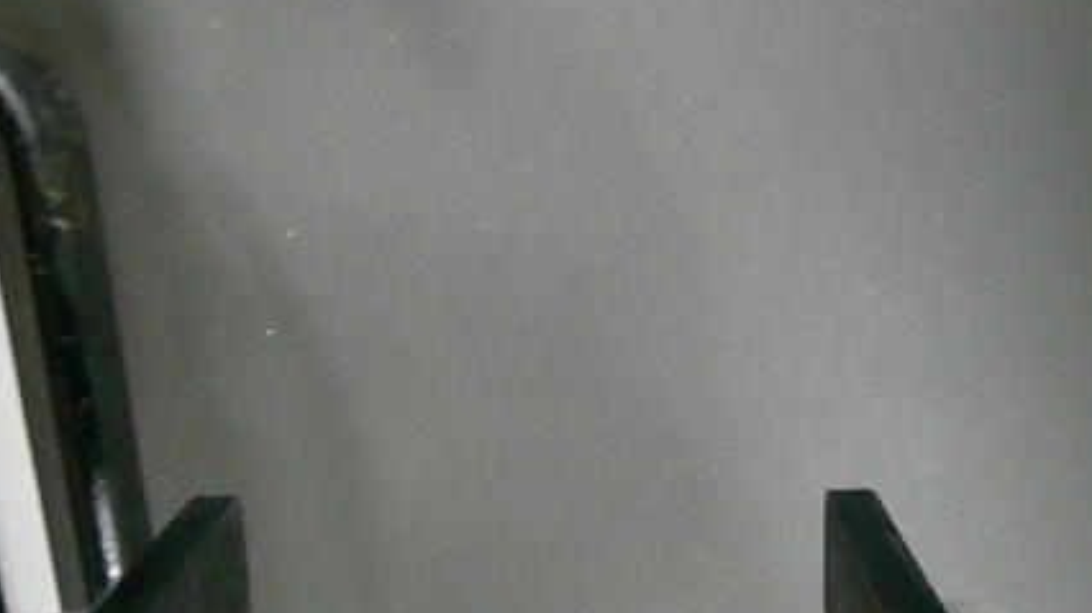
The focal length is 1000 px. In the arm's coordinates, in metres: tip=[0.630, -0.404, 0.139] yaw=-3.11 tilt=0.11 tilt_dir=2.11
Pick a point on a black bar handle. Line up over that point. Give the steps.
Black bar handle: at (32, 247)
Spot straight below the gripper: (542, 293)
Gap right in the image ≈ -0.074 m
Gap up in the image ≈ 0.055 m
Image right, in the arm's axes = (cos(yaw), sin(yaw)) = (cos(-3.11), sin(-3.11)) = (-1.000, -0.032)
Image up, in the arm's axes = (-sin(yaw), cos(yaw)) = (0.032, -1.000)
Move = gap right × image right + gap up × image up = -0.074 × (-1.000, -0.032) + 0.055 × (0.032, -1.000) = (0.076, -0.053) m
Target = tip + move = (0.630, -0.404) + (0.076, -0.053) = (0.706, -0.457) m
Length of the move = √(0.076² + (-0.053)²) = 0.093 m
Lined up before the move (within 0.02 m)? 0.093 ≥ 0.02, so no
